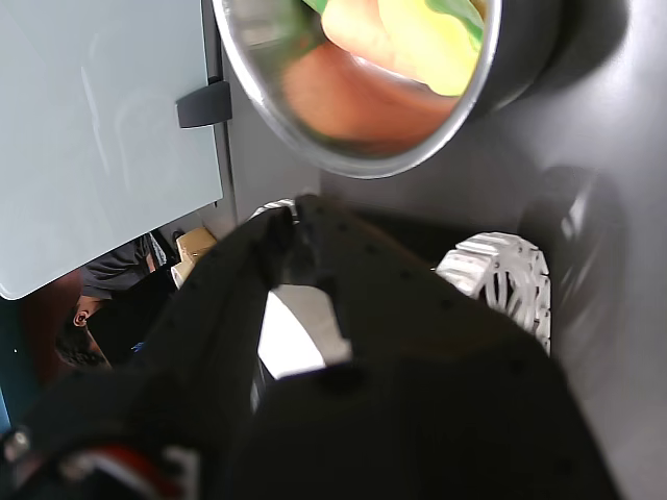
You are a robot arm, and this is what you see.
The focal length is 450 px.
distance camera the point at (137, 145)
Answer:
From the lens, the point at (137, 145) is about 0.507 m away.
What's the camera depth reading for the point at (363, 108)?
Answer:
The camera is separated from the point at (363, 108) by 0.286 m.
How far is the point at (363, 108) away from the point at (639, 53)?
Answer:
Between the point at (363, 108) and the point at (639, 53), the distance is 0.187 m.
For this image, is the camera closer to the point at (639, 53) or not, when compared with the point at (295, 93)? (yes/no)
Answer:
Yes.
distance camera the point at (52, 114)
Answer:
Along the camera's viewing axis, the point at (52, 114) is 0.415 m out.
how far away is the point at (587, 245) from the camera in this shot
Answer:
The range from the camera to the point at (587, 245) is 0.238 m.
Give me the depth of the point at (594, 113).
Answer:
The photo places the point at (594, 113) at a depth of 0.201 m.
